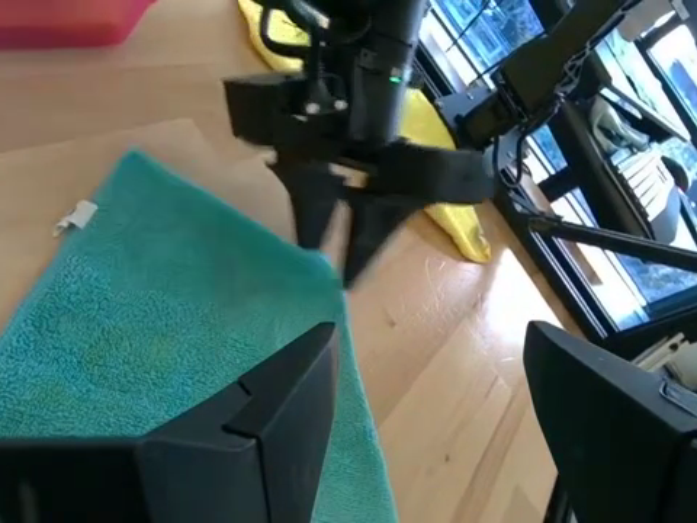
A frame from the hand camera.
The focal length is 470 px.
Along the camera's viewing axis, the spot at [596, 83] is 91.3 cm out.
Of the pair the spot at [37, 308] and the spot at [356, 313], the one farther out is the spot at [356, 313].
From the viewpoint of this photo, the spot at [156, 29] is 40.2 cm away.
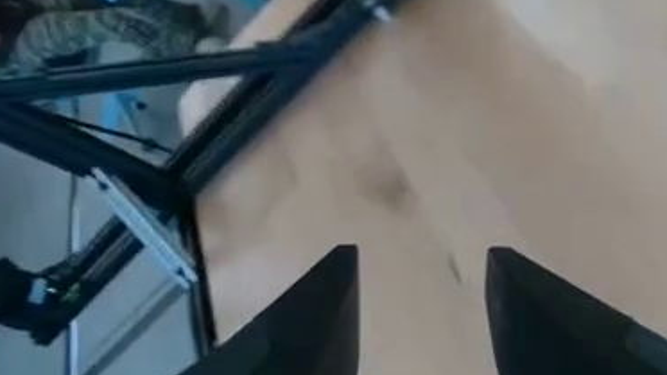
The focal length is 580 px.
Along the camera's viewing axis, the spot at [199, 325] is 55.5 cm out.
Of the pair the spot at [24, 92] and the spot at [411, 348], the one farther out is the spot at [24, 92].
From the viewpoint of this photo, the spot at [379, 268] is 43.6 cm away.
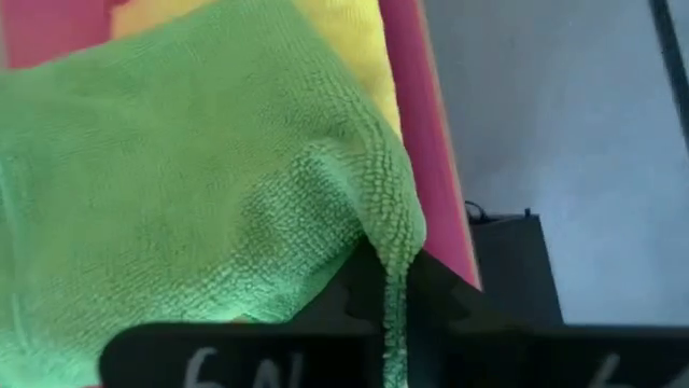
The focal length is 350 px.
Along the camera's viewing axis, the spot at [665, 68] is 118.3 cm out.
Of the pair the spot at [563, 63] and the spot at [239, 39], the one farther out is the spot at [563, 63].
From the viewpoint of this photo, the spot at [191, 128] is 14.1 cm away.
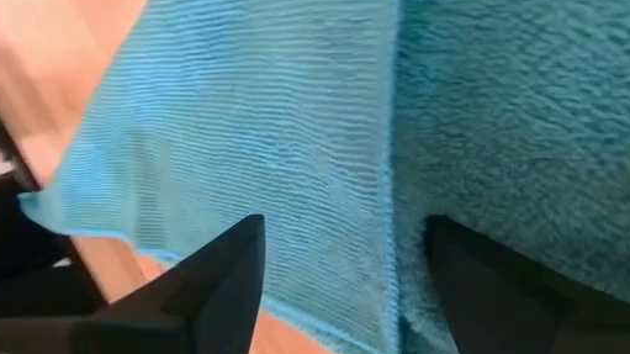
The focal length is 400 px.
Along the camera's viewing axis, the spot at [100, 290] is 32.0 cm out.
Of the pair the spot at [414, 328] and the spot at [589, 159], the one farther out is the spot at [414, 328].
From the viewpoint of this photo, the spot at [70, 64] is 21.1 cm away.
